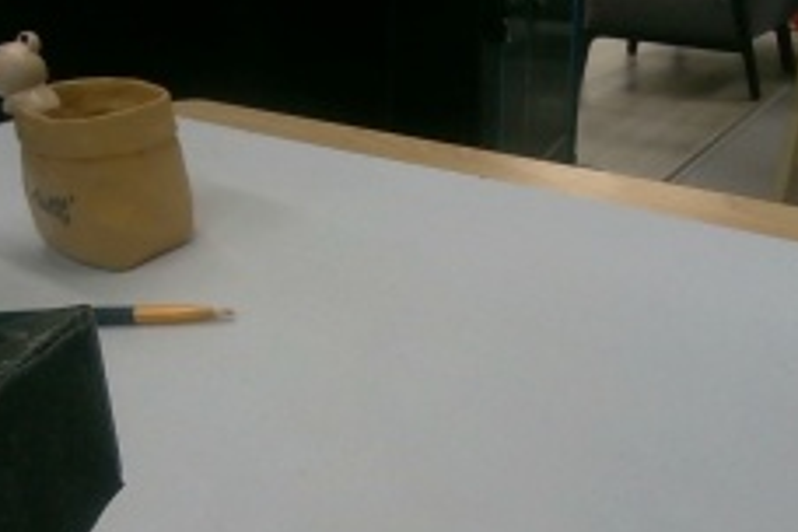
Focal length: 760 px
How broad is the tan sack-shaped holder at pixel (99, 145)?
7.7 cm, roughly.

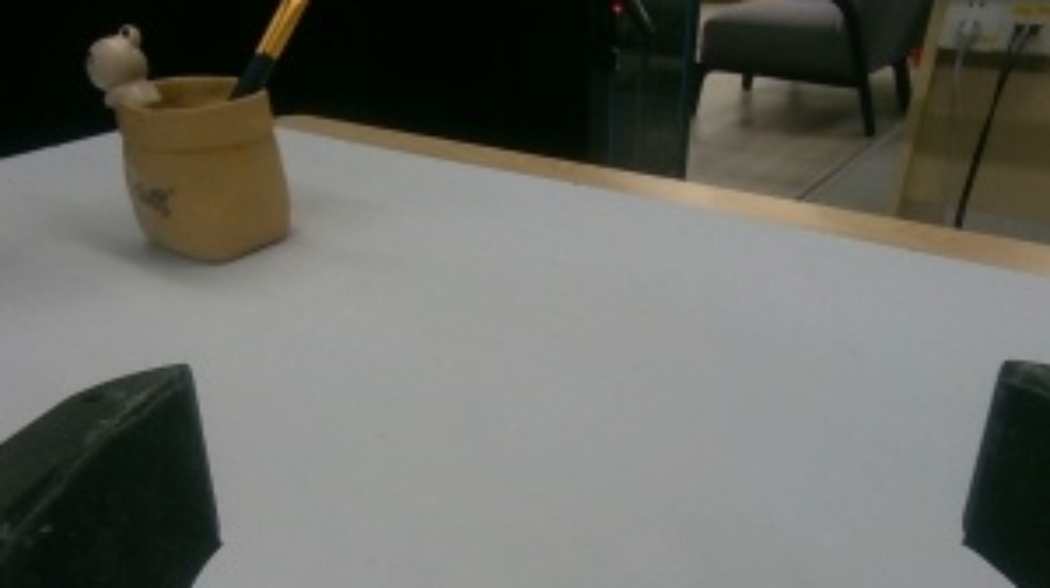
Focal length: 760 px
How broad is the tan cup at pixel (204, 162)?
7.7 cm, roughly.

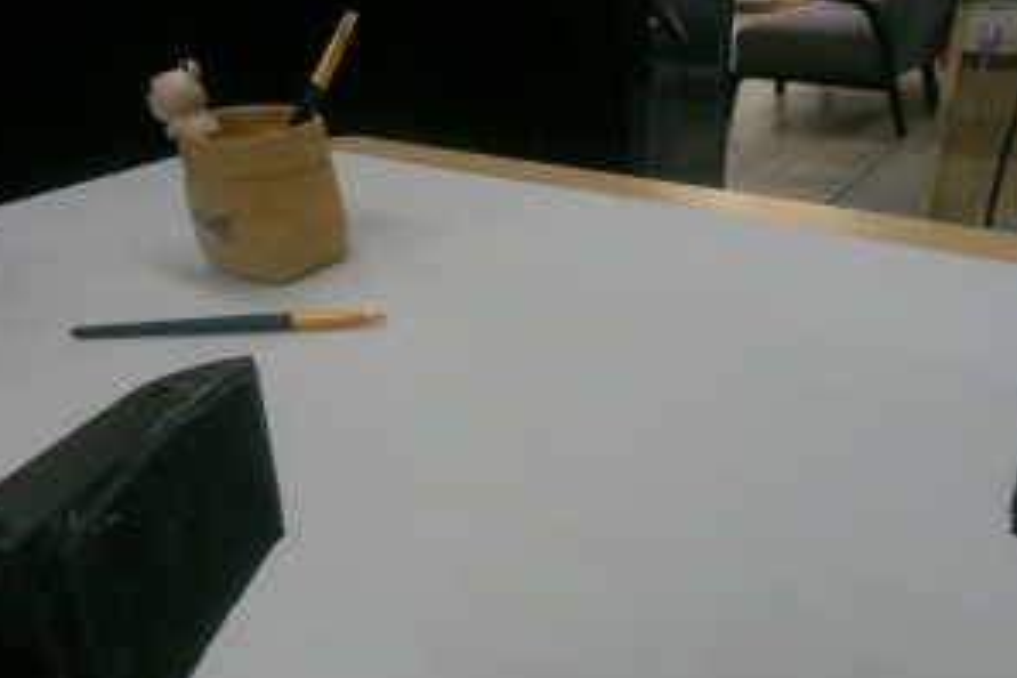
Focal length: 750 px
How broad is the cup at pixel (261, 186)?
7.9 cm, roughly.

